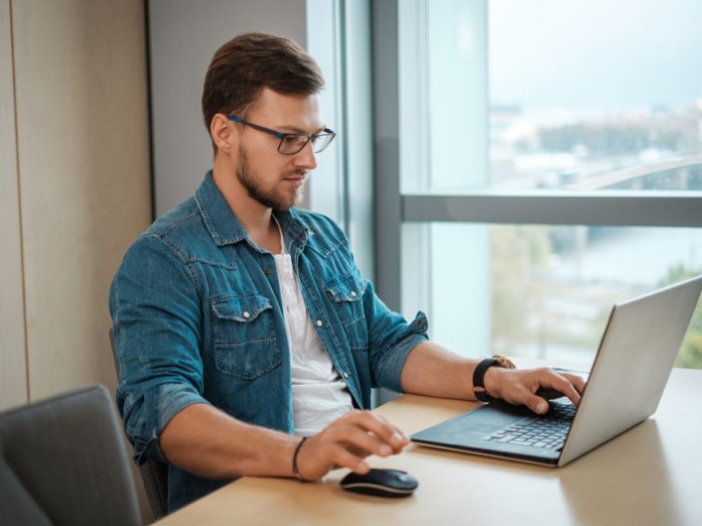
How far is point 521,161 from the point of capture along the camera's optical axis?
9.54 ft

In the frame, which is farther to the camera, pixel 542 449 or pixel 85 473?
pixel 542 449

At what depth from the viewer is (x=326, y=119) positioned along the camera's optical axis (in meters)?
2.72

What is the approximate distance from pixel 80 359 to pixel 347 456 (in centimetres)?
152

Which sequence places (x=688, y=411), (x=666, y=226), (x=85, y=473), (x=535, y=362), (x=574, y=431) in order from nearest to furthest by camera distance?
(x=85, y=473), (x=574, y=431), (x=688, y=411), (x=535, y=362), (x=666, y=226)

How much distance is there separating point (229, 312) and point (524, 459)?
62 cm

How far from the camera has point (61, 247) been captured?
2.45 m

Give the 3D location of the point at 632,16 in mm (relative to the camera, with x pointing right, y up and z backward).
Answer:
(849, 743, -2696)

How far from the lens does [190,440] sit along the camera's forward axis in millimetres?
1390

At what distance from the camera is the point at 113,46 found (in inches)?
104

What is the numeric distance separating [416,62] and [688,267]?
109 cm

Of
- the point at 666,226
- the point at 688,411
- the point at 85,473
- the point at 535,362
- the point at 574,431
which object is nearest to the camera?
the point at 85,473

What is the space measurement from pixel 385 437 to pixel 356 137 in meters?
1.79

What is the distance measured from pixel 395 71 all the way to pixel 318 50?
0.36m

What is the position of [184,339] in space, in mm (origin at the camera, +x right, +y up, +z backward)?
(-289, -133, -1534)

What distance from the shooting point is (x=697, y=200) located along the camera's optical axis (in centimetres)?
253

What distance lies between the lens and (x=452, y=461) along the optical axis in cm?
135

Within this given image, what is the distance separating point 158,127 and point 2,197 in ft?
2.12

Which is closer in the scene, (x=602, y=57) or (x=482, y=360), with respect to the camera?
(x=482, y=360)

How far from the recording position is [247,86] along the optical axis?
1.81 m

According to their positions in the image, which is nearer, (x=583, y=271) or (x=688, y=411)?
(x=688, y=411)

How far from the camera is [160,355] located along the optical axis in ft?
4.88

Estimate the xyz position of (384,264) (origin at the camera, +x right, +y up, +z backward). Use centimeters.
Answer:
(11, -1, -300)
